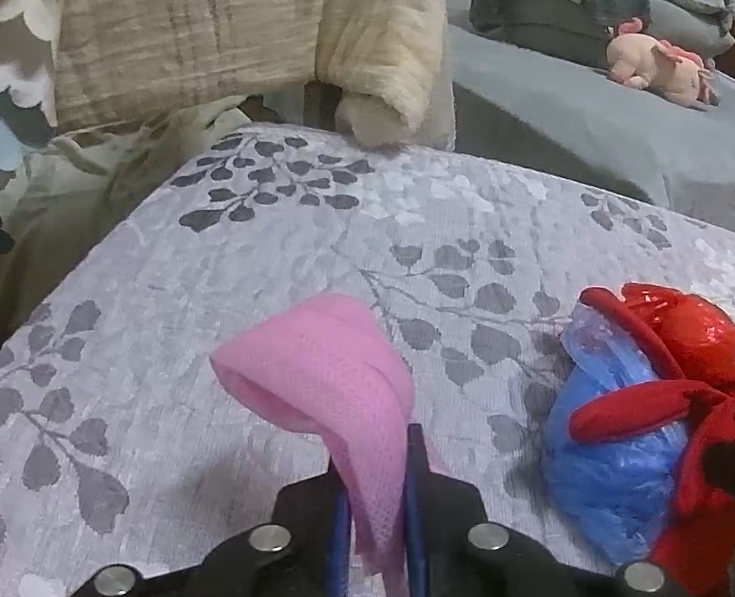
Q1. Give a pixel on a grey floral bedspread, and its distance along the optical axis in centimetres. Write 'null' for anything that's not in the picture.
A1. (227, 276), 28.5 cm

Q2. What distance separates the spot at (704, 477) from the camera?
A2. 15.9 cm

